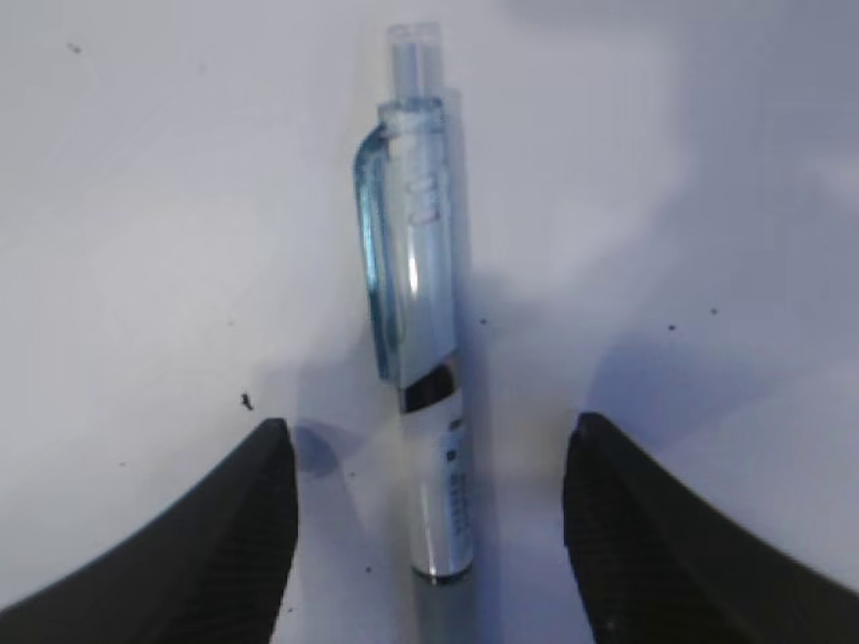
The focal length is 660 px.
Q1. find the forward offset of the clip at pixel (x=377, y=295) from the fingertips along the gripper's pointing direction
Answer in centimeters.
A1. 0.6 cm.

